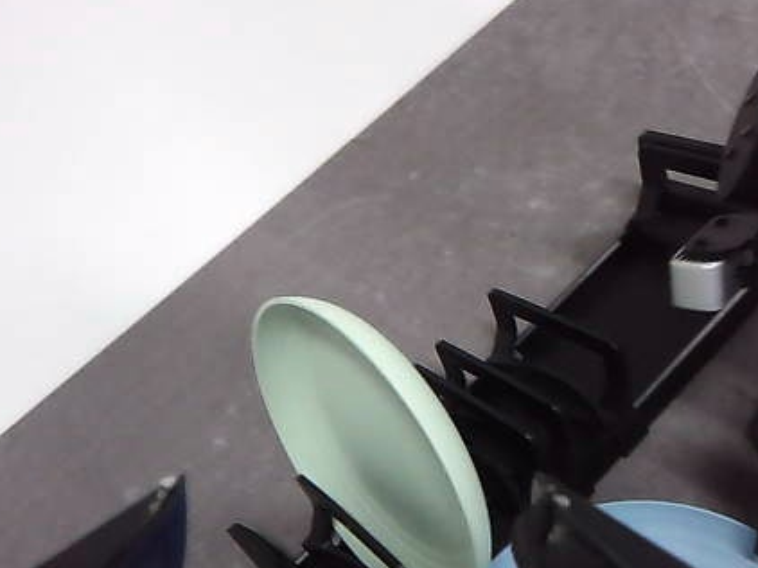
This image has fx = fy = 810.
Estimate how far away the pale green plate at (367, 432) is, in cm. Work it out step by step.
Physical span: about 18.9 cm
Edges: (257, 313), (488, 560)
Apparent span = sqrt((488 - 257)^2 + (560 - 313)^2) = 338 px
Depth = focal length * physical span / apparent span = 810 * 18.9 / 338 = 45.3 cm
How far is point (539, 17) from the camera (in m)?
0.903
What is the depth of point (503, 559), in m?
0.478
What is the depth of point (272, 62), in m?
0.796
